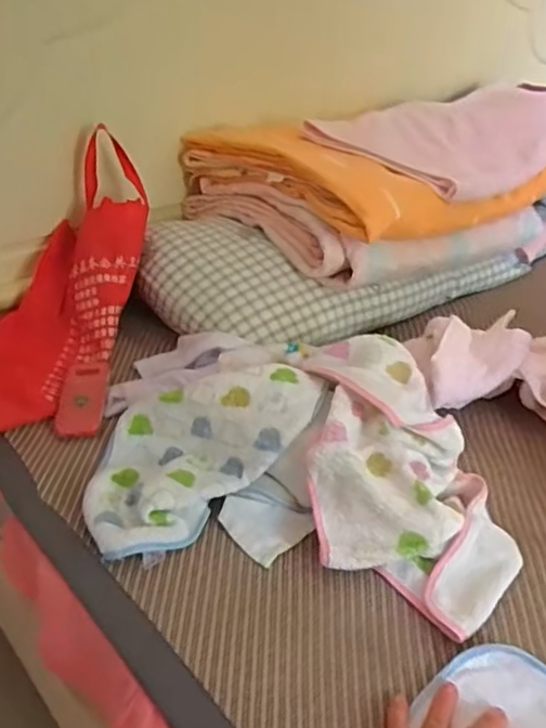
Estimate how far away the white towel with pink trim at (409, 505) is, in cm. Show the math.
Endpoints: (319, 347), (462, 642)
Physical size ≈ 34.1 cm
Size in pixels = √((462 − 319)² + (642 − 347)²) = 328 px
Focal length ≈ 640 px
Distance = focal length × physical size ÷ size in pixels = 640 × 34.1 ÷ 328 = 66.5 cm
